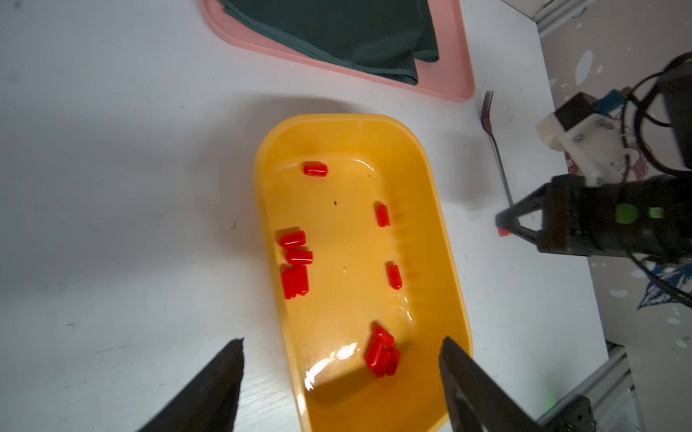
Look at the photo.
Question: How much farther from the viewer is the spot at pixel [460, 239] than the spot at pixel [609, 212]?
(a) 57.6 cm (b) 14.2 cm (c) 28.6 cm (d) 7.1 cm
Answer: (b)

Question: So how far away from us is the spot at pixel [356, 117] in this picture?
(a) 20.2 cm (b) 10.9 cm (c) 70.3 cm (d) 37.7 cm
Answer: (a)

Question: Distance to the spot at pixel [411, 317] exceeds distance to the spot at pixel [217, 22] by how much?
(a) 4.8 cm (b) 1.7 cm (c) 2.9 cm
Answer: (a)

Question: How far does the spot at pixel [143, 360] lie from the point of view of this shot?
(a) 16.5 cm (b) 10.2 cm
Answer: (a)

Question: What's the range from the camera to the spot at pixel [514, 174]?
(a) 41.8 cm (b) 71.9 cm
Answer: (a)

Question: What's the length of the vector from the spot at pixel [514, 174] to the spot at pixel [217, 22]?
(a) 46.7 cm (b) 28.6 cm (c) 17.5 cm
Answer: (a)

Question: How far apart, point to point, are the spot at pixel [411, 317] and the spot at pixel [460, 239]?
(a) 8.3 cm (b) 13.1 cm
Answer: (b)

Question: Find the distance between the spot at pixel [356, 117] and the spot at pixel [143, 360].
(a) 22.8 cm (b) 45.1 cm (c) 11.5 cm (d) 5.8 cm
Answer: (a)

